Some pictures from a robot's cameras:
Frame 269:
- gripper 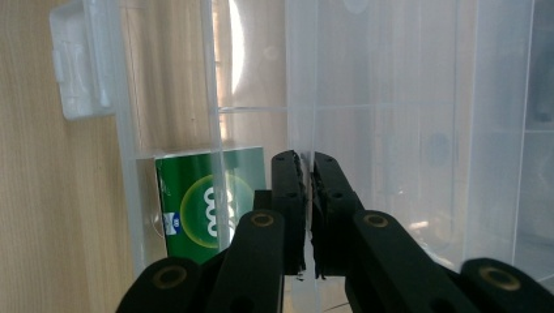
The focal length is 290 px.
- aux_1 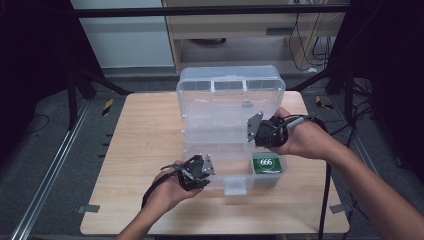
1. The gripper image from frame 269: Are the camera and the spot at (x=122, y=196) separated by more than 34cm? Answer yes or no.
no
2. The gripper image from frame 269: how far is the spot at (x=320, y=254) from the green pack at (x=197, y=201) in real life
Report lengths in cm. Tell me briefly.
12.8cm or so.
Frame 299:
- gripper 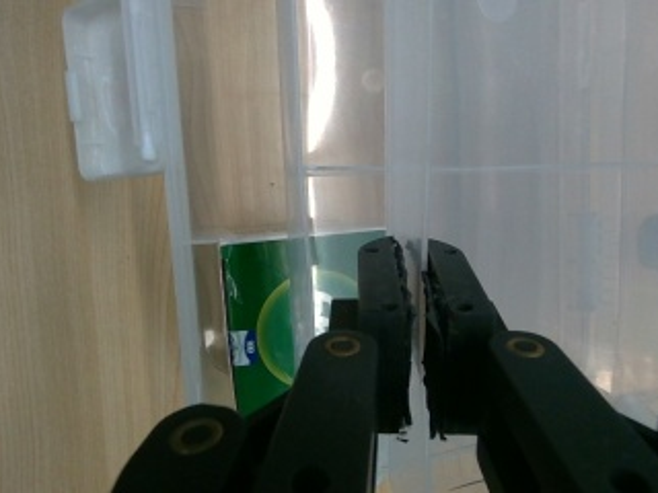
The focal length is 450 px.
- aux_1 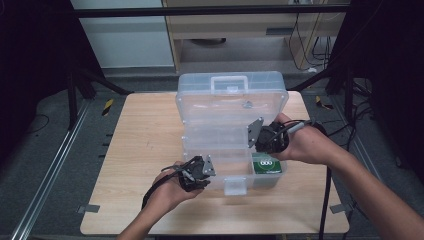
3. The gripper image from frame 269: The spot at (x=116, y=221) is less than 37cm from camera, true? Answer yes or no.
yes
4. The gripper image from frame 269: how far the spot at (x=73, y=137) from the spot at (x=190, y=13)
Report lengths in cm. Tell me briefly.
My estimate is 14.7cm.
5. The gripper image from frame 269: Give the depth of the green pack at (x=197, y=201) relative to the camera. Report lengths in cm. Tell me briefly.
About 19.2cm from the camera.
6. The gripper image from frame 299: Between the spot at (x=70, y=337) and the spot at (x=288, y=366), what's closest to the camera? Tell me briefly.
The spot at (x=288, y=366) is nearer the lens.
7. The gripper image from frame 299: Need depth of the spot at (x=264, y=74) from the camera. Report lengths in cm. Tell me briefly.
26.2cm, roughly.
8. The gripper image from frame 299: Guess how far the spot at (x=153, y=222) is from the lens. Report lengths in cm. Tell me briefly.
25.3cm, roughly.
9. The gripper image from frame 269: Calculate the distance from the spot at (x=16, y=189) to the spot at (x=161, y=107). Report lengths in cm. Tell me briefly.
Roughly 12.5cm in a straight line.
